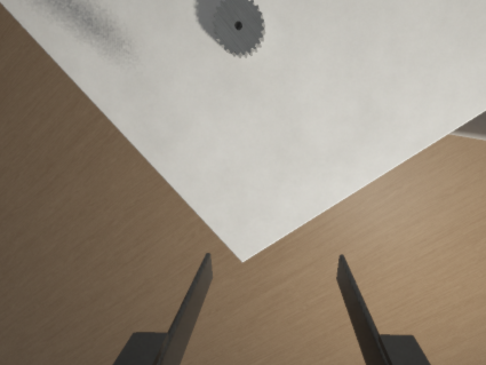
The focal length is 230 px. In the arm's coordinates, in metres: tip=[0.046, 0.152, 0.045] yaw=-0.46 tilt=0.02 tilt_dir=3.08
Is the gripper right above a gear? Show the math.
Gear: pixel (233, 20)
Going straight down, the gripper lands at: (277, 191)
Gap right in the picture ≈ -0.041 m
Gap up in the picture ≈ 0.167 m
Picture right, in the arm's axes = (cos(yaw), sin(yaw)) = (cos(-0.46), sin(-0.46)) = (0.896, -0.444)
Picture up, in the arm's axes = (-sin(yaw), cos(yaw)) = (0.444, 0.896)
Move = gap right · picture right + gap up · picture up = -0.041 · (0.896, -0.444) + 0.167 · (0.444, 0.896) = (0.037, 0.168) m
Target = tip + move = (0.046, 0.152) + (0.037, 0.168) = (0.083, 0.320) m
Length of the move = √(0.037² + 0.168²) = 0.172 m
Lined up (within 0.02 m)? 0.172 ≥ 0.02, so no
